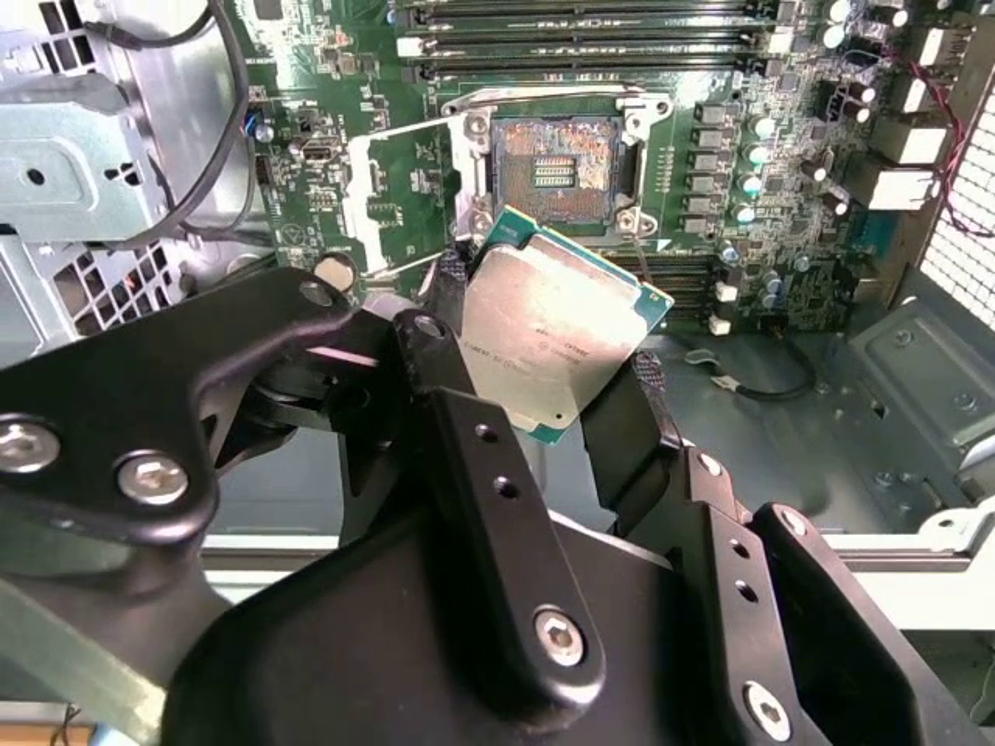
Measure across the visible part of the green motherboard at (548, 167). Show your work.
True size ~ 30.2 cm
Opposite edges: (255, 167), (932, 167)
Size in the image = 932 - 255 = 677 px
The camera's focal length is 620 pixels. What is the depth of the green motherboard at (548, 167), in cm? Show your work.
Depth = focal length * true size / size in the image = 620 * 30.2 / 677 = 27.7 cm
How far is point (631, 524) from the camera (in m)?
0.12
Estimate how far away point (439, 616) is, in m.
0.07
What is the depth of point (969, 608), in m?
0.23
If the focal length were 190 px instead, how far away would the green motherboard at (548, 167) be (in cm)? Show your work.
Depth = focal length * true size / size in the image = 190 * 30.2 / 677 = 8.5 cm
